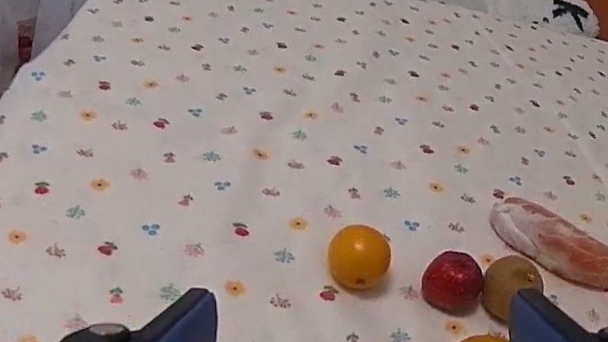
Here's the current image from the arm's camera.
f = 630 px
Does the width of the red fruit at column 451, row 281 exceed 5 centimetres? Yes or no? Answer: No.
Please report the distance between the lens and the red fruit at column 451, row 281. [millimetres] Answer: 248 millimetres.
